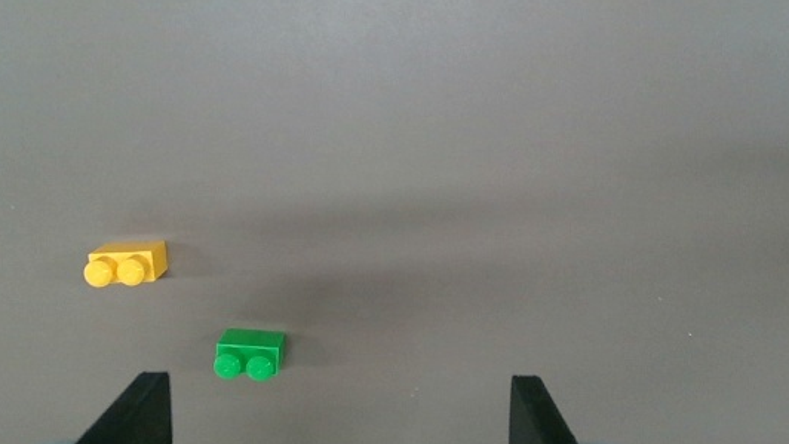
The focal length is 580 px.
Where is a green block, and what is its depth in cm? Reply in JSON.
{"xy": [245, 349], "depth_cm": 57.3}
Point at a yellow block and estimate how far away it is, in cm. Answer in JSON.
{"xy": [129, 263], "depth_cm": 54.8}
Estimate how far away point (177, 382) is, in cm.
62.0
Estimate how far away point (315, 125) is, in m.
0.578
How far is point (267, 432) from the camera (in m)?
0.631
